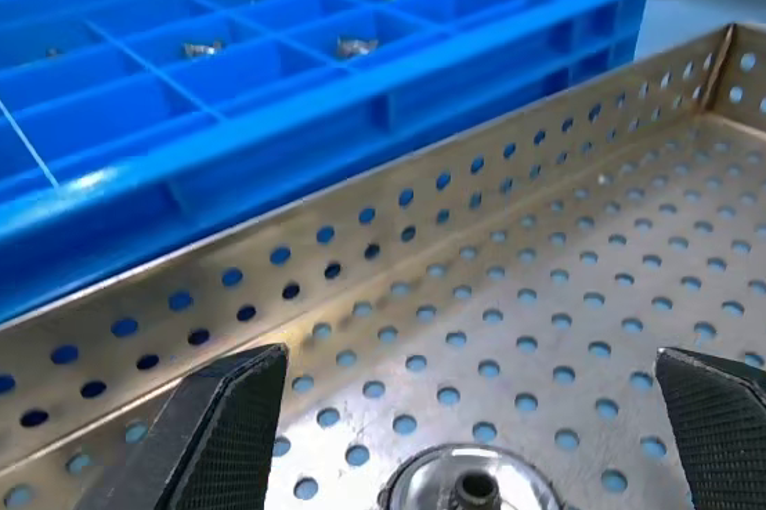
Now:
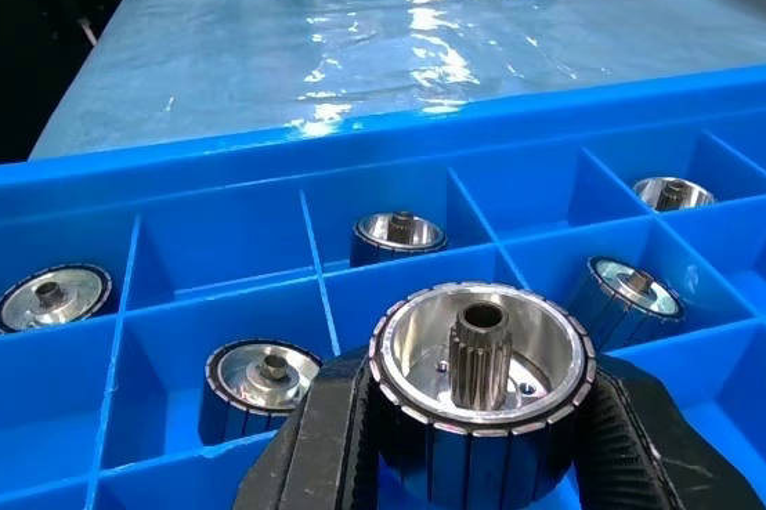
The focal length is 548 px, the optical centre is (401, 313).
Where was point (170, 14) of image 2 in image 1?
out of view
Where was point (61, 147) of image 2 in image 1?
out of view
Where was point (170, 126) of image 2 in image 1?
out of view
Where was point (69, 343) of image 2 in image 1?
out of view
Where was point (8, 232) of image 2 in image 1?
out of view
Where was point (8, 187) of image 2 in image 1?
out of view
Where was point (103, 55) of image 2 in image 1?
out of view
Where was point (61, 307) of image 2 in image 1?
out of view
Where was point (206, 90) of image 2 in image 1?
out of view
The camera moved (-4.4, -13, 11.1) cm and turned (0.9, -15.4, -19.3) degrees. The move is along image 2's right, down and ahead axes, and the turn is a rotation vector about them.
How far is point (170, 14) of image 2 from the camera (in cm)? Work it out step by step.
Match in image 1: out of view, so can't triangulate
Depth ≈ 51.5 cm
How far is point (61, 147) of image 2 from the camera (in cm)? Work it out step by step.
Match in image 1: out of view, so can't triangulate
Depth ≈ 31.6 cm
